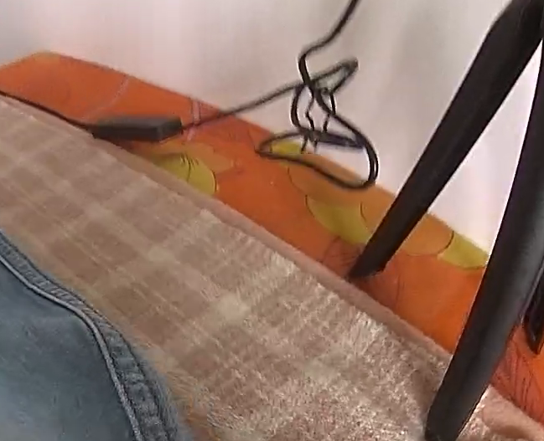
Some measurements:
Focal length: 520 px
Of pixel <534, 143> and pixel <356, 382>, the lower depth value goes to pixel <534, 143>.
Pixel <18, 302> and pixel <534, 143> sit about 20.4 cm from each other.
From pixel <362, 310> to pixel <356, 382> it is 3.9 cm.
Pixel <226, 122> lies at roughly 34.8 cm from the camera.
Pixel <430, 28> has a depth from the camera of 24.0 cm.
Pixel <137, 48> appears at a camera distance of 39.7 cm.
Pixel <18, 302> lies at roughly 20.1 cm from the camera.
